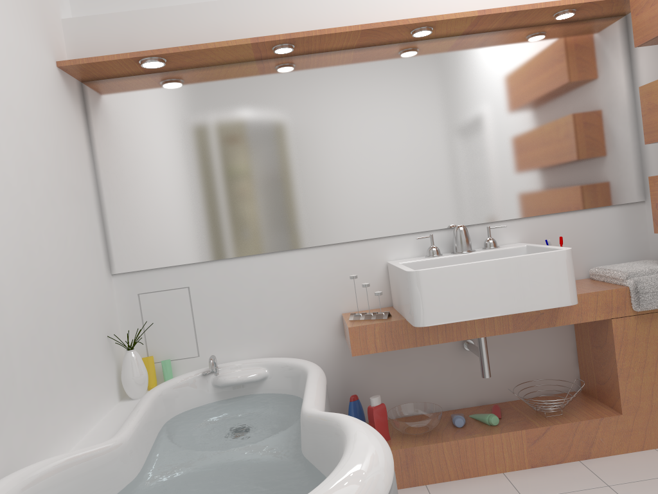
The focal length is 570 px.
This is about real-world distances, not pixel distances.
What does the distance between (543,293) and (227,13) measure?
1768 millimetres

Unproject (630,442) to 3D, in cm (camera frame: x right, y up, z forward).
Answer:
(129, -84, 243)

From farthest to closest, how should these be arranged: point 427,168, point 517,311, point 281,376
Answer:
point 427,168 → point 281,376 → point 517,311

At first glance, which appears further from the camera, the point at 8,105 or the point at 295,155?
the point at 295,155

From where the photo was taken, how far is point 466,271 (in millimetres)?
2170

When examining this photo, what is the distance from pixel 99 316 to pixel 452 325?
4.89 ft

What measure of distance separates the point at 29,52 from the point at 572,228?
8.03ft

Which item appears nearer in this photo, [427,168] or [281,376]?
[281,376]

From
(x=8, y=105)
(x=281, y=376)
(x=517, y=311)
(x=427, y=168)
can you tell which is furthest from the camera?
(x=427, y=168)

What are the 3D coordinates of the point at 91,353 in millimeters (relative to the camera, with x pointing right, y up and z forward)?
(-950, -425, 2280)

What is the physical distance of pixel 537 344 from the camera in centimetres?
276

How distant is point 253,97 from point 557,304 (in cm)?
159

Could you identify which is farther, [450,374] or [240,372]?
[450,374]

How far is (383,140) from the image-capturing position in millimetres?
2672

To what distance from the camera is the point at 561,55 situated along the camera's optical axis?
270 centimetres

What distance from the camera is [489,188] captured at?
2.71 metres

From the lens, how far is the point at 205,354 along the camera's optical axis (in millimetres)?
2683

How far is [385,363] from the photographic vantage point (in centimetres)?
273

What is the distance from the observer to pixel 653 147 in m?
2.64

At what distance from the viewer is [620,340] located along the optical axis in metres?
2.41

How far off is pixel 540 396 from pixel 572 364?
0.27m

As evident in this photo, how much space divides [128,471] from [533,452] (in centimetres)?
163

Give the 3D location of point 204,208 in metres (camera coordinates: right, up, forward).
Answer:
(-0.58, 0.18, 2.64)
